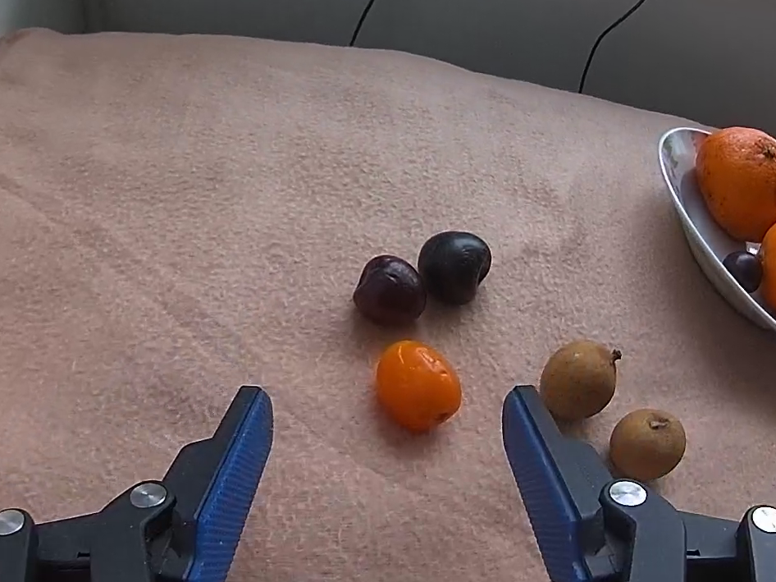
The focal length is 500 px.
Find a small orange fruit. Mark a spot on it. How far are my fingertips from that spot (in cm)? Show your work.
Where the fingertips would meet: pixel (387, 397), depth ≈ 13.1 cm
Small orange fruit: pixel (417, 385), depth ≈ 14.3 cm
Ahead = object depth - fingertip depth = 14.3 - 13.1 = 1.2 cm
Right of the fingertips ≈ 0.9 cm
Down from the fingertips ≈ 0.0 cm
Total distance = √(ahead² + right² + down²) = √(1.2² + 0.9² + 0.0²) = 1.5 cm
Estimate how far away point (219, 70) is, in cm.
25.6
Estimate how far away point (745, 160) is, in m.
0.227
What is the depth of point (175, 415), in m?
0.134
